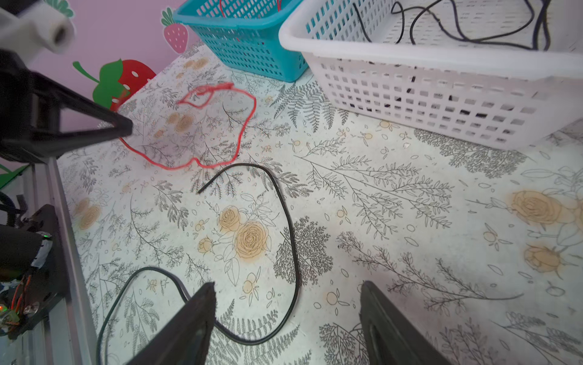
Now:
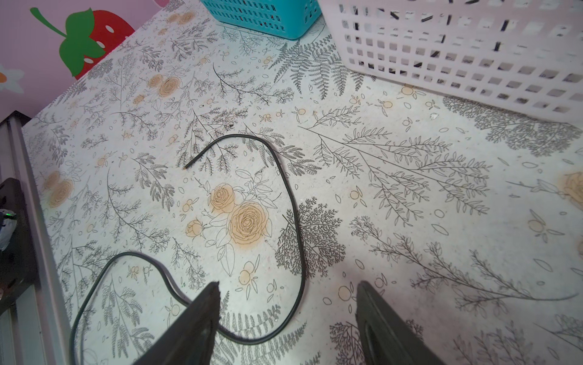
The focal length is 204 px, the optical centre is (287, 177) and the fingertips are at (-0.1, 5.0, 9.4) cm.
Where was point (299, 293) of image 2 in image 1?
[293, 299]
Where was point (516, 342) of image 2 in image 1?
[474, 336]
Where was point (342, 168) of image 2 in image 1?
[331, 191]
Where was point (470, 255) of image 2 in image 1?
[436, 263]
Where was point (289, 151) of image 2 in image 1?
[286, 176]
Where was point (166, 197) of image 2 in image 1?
[181, 218]
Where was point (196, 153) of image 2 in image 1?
[207, 180]
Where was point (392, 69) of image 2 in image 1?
[369, 108]
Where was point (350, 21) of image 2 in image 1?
[330, 74]
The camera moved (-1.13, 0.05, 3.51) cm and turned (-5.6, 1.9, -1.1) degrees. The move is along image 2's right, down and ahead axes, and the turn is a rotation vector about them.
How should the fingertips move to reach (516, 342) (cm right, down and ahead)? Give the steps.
Same point in image 1: (474, 336)
Lens distortion: small
With the camera's turn undone = (474, 336) rotated by (5.6, -1.9, 1.1) degrees = (448, 305)
Shift in x = 448 - 516 = -68 px
Pixels from centre = 448 - 287 = 161 px
Depth = (focal length * move right - pixels from centre * move ahead) / shift = (204 * (-1.13) - 161 * 3.51) / (-68) = (-230.52 - 565.11) / (-68) = -795.63 / (-68) = 11.7 cm
Right of the camera ~ 13.1 cm
Down from the camera ~ 8.9 cm
Offset = (right, down, depth) - fingertips = (13.1, 8.9, 11.7) - (-0.1, 5.0, 9.4) = (13.2, 3.9, 2.3) cm
Between the fingers? no
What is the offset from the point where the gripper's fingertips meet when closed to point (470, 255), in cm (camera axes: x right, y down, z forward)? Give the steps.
Same point in image 1: (436, 263)
Lens distortion: small
With the camera's turn undone = (436, 263) rotated by (5.6, -1.9, 1.1) degrees = (420, 241)
Shift in x = 420 - 470 = -50 px
Pixels from centre = 420 - 287 = 133 px
Depth = (focal length * move right - pixels from centre * move ahead) / shift = (204 * (-1.13) - 133 * 3.51) / (-50) = (-230.52 - 466.83) / (-50) = -697.35 / (-50) = 13.9 cm
Right of the camera ~ 12.5 cm
Down from the camera ~ 5.0 cm
Offset = (right, down, depth) - fingertips = (12.5, 5.0, 13.9) - (-0.1, 5.0, 9.4) = (12.6, 0.0, 4.5) cm
Between the fingers? no
